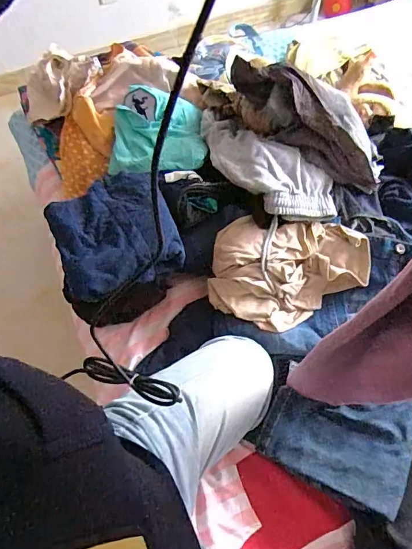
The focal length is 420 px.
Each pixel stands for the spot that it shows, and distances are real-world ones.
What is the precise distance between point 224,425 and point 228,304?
0.226 metres

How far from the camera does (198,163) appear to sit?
890 mm

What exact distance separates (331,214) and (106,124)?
1.726 feet

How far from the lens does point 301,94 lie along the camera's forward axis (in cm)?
82.9

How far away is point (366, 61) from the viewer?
1.058m

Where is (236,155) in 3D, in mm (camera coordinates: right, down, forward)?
(62, -246, 853)

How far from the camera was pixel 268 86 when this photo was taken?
32.39 inches

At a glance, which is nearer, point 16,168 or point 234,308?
point 234,308

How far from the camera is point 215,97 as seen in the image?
990 mm

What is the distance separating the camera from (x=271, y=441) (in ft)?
2.405

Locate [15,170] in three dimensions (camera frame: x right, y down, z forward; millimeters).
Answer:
(-775, -426, 1706)

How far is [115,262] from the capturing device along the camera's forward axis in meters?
0.745

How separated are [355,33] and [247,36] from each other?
36.5cm

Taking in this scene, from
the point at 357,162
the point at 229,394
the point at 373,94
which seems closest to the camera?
the point at 229,394

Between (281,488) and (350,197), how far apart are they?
593 millimetres

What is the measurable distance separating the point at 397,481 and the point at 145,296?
53.4 centimetres

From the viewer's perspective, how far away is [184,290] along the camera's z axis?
0.887 meters

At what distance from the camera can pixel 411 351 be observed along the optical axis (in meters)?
0.368

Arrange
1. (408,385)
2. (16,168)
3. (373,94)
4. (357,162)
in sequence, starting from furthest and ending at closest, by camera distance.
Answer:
(16,168) > (373,94) > (357,162) > (408,385)

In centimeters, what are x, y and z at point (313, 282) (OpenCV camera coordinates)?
(21.4, 1.6, 82.7)

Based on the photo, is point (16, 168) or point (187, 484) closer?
point (187, 484)

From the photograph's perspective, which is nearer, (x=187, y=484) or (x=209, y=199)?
(x=187, y=484)

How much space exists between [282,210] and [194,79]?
0.428 meters
